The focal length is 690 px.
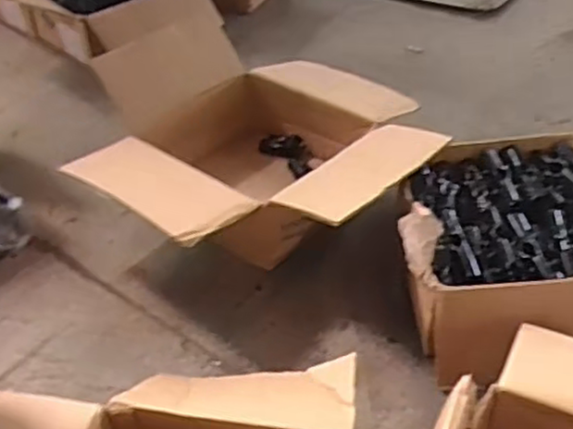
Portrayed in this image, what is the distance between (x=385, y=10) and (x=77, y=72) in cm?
77.7

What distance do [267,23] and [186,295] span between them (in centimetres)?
92.1

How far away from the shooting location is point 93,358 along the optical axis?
0.953 meters

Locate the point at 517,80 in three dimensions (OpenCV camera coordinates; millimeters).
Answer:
(485, -280, 1436)

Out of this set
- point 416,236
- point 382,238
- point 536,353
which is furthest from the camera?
point 382,238

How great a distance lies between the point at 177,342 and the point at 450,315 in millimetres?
378

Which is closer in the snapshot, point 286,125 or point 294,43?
point 286,125

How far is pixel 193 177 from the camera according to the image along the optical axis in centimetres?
103.7

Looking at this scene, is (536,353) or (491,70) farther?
(491,70)

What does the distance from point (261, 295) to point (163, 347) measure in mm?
164

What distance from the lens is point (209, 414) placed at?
72.1cm

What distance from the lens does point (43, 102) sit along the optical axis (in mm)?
1453

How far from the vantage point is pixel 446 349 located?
85.3 cm

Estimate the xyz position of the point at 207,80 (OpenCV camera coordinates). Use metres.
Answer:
(-0.144, -0.245, 1.260)

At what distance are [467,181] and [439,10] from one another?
0.819 m

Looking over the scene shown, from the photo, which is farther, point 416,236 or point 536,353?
point 416,236

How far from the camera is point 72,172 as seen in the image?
39.62 inches

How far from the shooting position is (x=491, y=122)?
135.8 centimetres

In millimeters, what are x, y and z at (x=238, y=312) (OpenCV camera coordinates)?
(-70, 142, 1007)

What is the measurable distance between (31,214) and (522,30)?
1.134 metres

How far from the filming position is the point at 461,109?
1.397 meters

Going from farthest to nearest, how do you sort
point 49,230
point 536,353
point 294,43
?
point 294,43 > point 49,230 > point 536,353

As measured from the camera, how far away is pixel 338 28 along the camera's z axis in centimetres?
168.1
